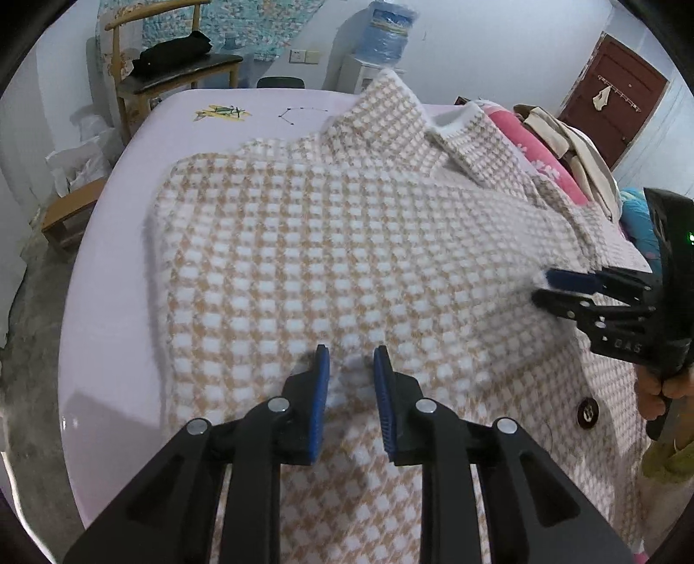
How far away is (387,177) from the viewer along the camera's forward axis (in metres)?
0.186

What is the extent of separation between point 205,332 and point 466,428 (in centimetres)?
10.6

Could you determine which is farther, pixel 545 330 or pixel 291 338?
pixel 545 330

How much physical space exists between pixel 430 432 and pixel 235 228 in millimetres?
134

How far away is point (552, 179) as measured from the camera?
13.00 inches

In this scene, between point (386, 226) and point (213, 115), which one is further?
point (213, 115)

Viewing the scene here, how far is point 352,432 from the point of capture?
11.0 cm

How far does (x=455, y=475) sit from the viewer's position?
0.048 meters

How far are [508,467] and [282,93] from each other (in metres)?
0.421

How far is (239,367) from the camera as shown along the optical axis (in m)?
0.104

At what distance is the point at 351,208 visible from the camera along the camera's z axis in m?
0.163

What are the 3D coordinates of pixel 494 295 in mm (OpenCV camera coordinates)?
(97, 2, 157)

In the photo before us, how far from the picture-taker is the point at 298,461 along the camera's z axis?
0.061 m

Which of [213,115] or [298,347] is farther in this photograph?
[213,115]

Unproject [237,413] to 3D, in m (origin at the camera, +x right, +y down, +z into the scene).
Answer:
(-0.045, 0.049, 0.095)

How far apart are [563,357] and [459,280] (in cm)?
10.7

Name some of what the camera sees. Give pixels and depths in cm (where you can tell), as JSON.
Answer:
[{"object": "dark red door", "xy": [620, 95]}, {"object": "pale lilac sheeted bed", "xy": [129, 208], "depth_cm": 14.6}, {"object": "wooden chair", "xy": [173, 73]}, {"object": "blue water cooler bottle", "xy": [387, 32]}, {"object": "fuzzy beige-and-white checked coat", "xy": [329, 260], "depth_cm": 14.2}]

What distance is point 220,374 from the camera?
9.9 centimetres
